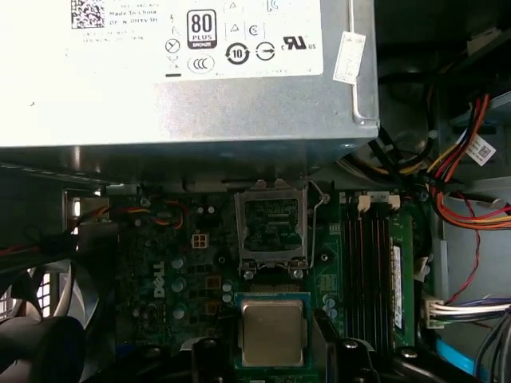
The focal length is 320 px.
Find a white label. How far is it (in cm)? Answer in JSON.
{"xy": [346, 71], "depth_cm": 9.3}
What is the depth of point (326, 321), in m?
0.136
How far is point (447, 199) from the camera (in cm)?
21.9
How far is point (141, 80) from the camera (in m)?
0.093
